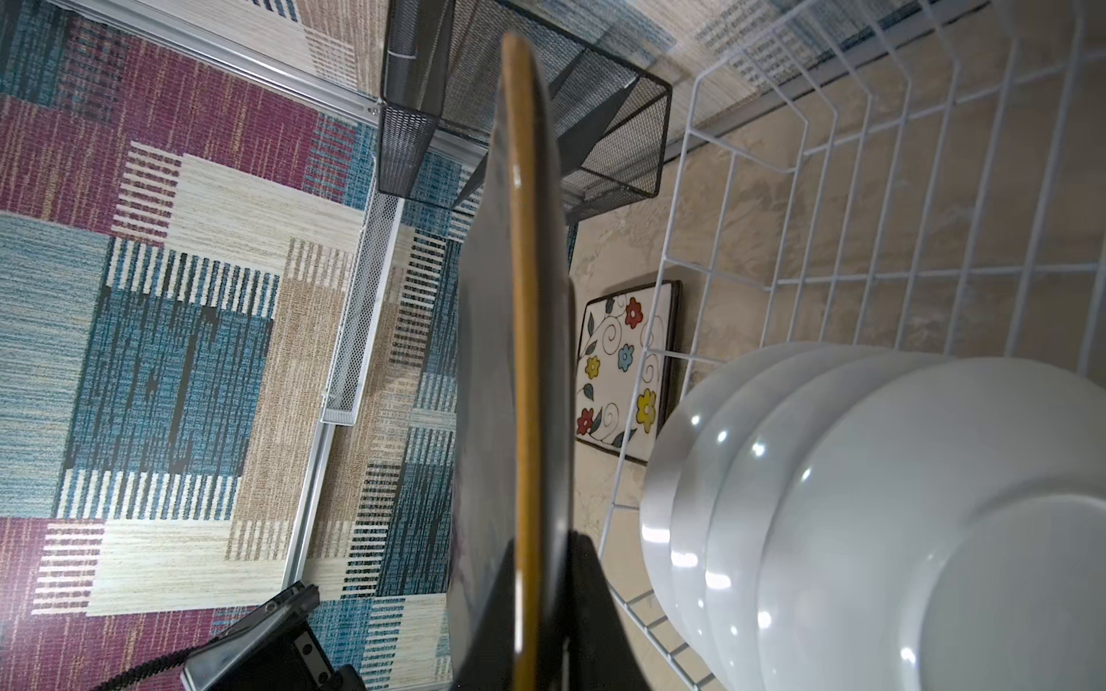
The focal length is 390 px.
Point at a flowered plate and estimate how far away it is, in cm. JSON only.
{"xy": [612, 327], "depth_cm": 58.2}
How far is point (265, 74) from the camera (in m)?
0.617
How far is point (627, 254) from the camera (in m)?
0.621
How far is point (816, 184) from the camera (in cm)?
35.9
